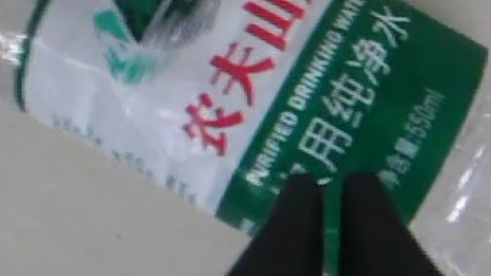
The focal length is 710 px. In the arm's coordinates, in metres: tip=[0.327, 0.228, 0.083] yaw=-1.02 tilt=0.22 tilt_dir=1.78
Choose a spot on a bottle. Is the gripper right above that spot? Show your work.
Bottle: pixel (151, 23)
Spot straight below the gripper: (366, 132)
Error right in the image ~ -0.049 m
Error up in the image ~ 0.022 m
Image right, in the arm's axes = (cos(yaw), sin(yaw)) = (cos(-1.02), sin(-1.02)) = (0.523, -0.852)
Image up, in the arm's axes = (-sin(yaw), cos(yaw)) = (0.852, 0.523)
Move = error right * image right + error up * image up = -0.049 * (0.523, -0.852) + 0.022 * (0.852, 0.523) = (-0.007, 0.053) m
Goal = tip + move = (0.327, 0.228) + (-0.007, 0.053) = (0.320, 0.281) m
Length of the move = sqrt((-0.007)**2 + 0.053**2) = 0.053 m
Lined up (within 0.02 m)? 0.053 >= 0.02, so no
